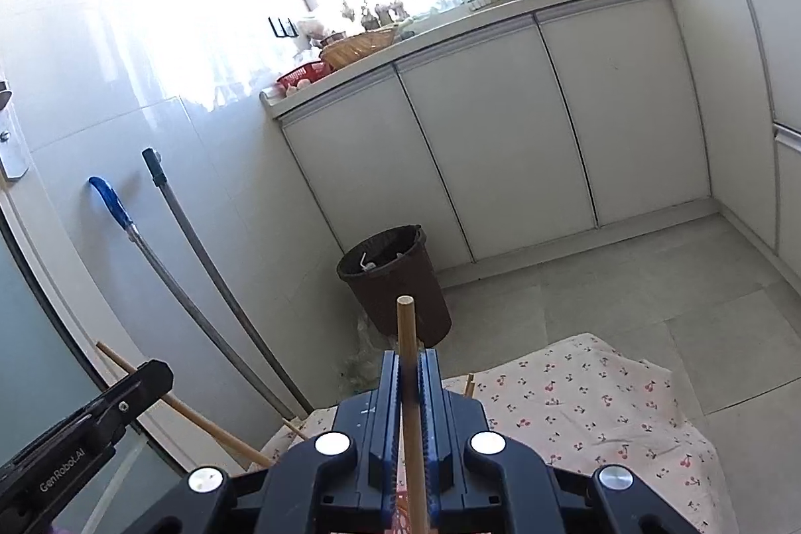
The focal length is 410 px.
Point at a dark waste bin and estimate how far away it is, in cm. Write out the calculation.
Position in the image: (408, 261)
Opposite edges: (360, 303), (437, 279)
Size in the image = sqrt((437 - 360)^2 + (303 - 279)^2) = 81 px
Physical size: about 21.6 cm
Distance = focal length * physical size / size in the image = 410 * 21.6 / 81 = 109.3 cm
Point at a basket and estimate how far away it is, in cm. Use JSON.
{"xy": [345, 51], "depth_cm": 110.6}
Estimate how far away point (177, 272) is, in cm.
70.7
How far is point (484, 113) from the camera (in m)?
1.04
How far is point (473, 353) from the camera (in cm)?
104.4
